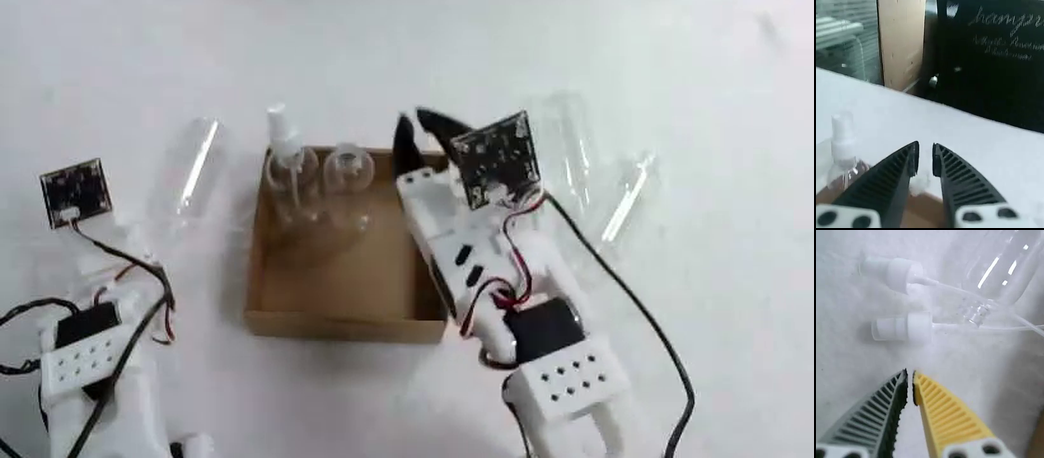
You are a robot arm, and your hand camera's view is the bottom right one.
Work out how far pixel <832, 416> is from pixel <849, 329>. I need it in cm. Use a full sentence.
distance from pixel <832, 416> to pixel <849, 329> is roughly 6.4 centimeters

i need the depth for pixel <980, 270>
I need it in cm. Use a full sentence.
Looking through the camera, pixel <980, 270> is about 16.0 centimeters away.

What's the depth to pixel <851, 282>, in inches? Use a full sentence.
From where the picture was taken, pixel <851, 282> is about 6.1 inches away.

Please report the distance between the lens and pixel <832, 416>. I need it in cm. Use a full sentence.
From the viewpoint of this photo, pixel <832, 416> is 15.3 centimeters away.

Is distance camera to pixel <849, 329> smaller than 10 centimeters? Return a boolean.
False

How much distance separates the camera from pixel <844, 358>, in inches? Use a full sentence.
The distance between the lens and pixel <844, 358> is 6.1 inches.

